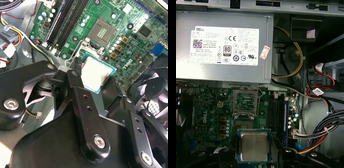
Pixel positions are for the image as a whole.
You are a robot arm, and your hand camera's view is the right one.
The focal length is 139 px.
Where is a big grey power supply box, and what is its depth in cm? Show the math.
Location: (214, 45)
Edge pixels: (212, 80), (215, 10)
Apparent size = sqrt((215 - 212)^2 + (80 - 10)^2) = 70 px
Actual size: about 8.1 cm
Depth = focal length * actual size / apparent size = 139 * 8.1 / 70 = 16.1 cm
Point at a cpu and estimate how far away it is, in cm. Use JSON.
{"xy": [254, 145], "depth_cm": 15.3}
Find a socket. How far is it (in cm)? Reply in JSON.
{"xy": [245, 122], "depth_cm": 30.1}
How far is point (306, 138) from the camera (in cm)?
26.0
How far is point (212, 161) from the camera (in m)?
0.100
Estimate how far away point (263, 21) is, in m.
0.159
